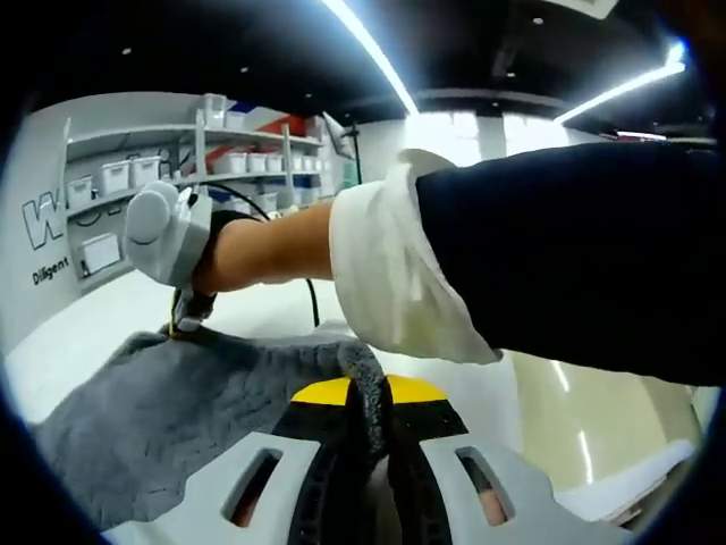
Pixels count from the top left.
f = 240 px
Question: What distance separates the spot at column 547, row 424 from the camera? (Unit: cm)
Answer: roughly 10.3 cm

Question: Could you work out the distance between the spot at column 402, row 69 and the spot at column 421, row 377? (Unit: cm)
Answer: roughly 442.7 cm

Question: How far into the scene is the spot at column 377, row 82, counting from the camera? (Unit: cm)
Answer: roughly 320.8 cm

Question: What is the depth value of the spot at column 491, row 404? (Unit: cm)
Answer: roughly 14.0 cm

